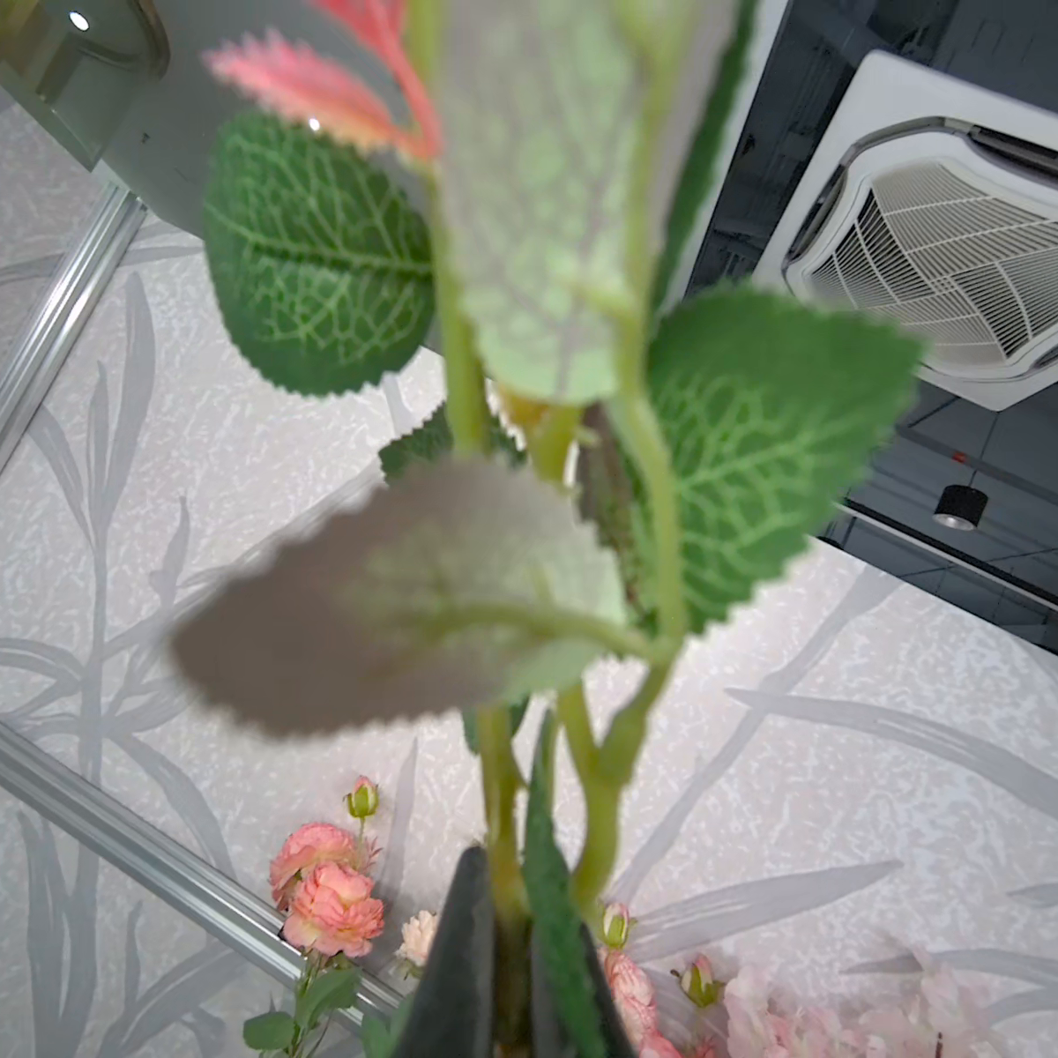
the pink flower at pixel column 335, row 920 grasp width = 74 millimeters
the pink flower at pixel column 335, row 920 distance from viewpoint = 451 millimeters
